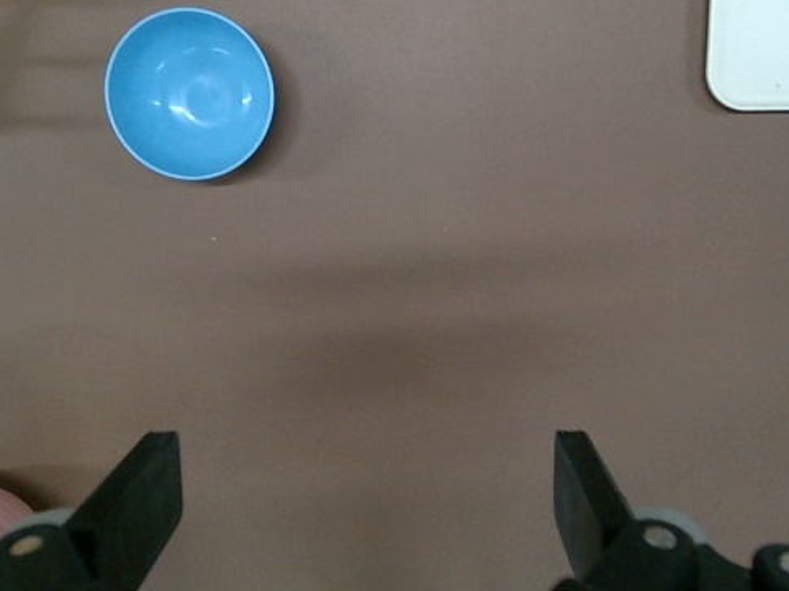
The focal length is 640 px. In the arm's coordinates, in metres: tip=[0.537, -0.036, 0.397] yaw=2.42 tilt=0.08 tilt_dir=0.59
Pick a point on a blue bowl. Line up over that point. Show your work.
Blue bowl: pixel (187, 76)
Where the gripper would land: (406, 203)
Gap right in the image ≈ -0.181 m
Gap up in the image ≈ 0.111 m
Image right, in the arm's axes = (cos(yaw), sin(yaw)) = (cos(2.42), sin(2.42)) = (-0.751, 0.661)
Image up, in the arm's axes = (-sin(yaw), cos(yaw)) = (-0.661, -0.751)
Move = gap right · image right + gap up · image up = -0.181 · (-0.751, 0.661) + 0.111 · (-0.661, -0.751) = (0.063, -0.203) m
New position = tip + move = (0.537, -0.036) + (0.063, -0.203) = (0.600, -0.239) m
Length of the move = √(0.063² + (-0.203)²) = 0.213 m
Lined up before moving (within 0.02 m)? 0.213 ≥ 0.02, so no
